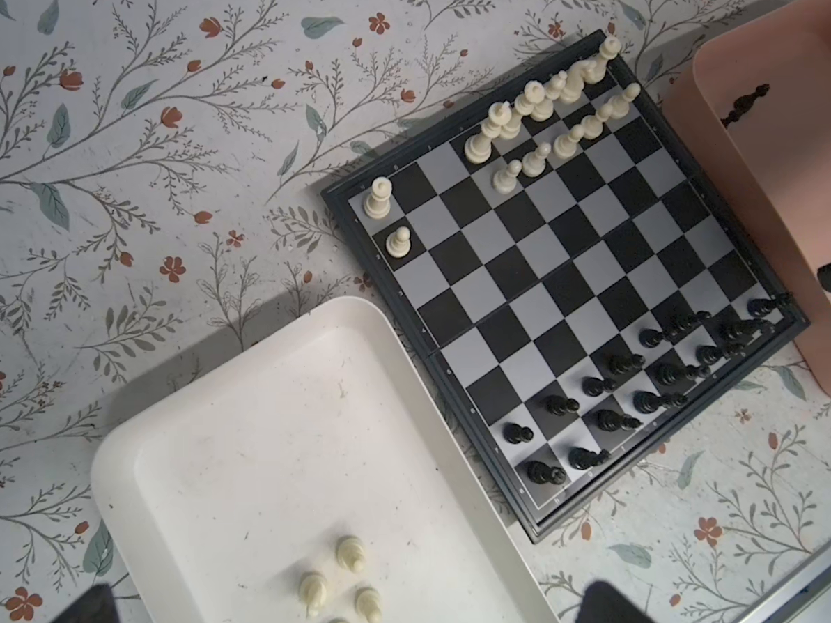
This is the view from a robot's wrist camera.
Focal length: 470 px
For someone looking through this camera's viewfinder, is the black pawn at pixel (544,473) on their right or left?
right
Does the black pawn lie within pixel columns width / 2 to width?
yes
